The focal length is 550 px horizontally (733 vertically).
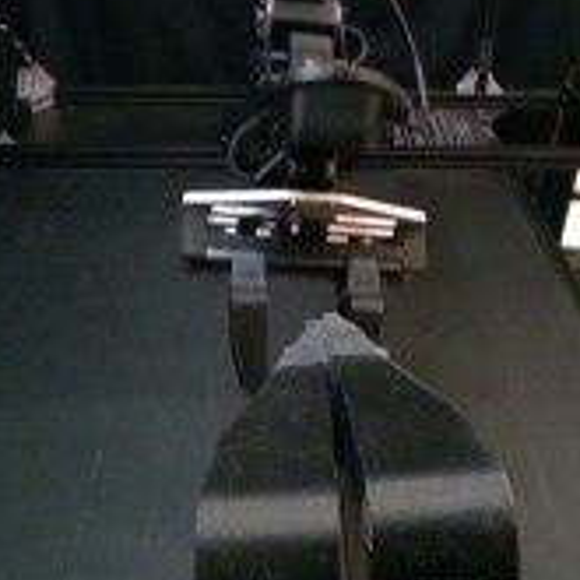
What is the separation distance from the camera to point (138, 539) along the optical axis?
414mm

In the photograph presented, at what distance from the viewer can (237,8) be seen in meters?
0.901

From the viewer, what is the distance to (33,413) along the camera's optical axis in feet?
1.600

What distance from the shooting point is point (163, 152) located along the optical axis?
2.560ft

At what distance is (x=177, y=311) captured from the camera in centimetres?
57.7

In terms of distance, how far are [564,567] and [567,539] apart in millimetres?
20

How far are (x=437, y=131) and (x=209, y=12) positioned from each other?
0.403m

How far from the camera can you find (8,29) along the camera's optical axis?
32.64 inches

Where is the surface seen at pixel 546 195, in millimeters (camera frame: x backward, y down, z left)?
(-1021, -134, -485)

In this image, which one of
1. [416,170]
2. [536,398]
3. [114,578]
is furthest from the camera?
[416,170]

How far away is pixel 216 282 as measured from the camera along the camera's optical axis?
23.93 inches

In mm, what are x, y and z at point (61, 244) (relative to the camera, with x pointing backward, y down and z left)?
(-651, -41, 269)

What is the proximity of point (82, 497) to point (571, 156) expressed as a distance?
722mm

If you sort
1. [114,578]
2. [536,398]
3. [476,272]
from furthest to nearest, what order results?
[476,272] → [536,398] → [114,578]

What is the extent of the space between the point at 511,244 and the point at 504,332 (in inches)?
5.34

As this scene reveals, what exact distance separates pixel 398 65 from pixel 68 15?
55.8cm

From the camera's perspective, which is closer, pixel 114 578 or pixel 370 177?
pixel 114 578

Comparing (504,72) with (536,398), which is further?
(504,72)

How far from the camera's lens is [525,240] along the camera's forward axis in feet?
2.188

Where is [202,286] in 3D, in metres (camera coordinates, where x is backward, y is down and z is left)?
(-0.603, -0.003, 0.095)

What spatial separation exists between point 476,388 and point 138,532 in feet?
1.013

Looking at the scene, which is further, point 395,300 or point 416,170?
point 416,170

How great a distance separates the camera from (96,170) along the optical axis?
30.07 inches
